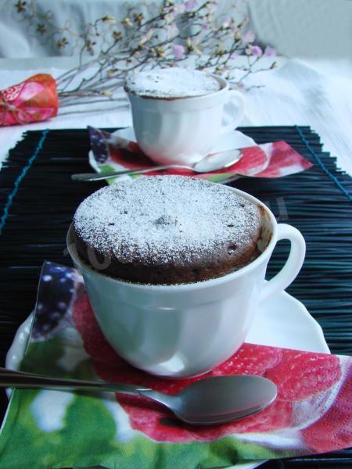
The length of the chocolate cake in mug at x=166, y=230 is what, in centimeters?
9.7

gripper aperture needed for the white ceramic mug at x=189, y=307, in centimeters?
10.7

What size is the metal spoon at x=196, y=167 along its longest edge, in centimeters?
13.2

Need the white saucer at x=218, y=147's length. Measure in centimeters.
13.7

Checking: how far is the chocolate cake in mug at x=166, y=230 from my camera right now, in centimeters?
38.6

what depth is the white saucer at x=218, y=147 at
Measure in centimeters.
61.2

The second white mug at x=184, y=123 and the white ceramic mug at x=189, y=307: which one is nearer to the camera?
white ceramic mug

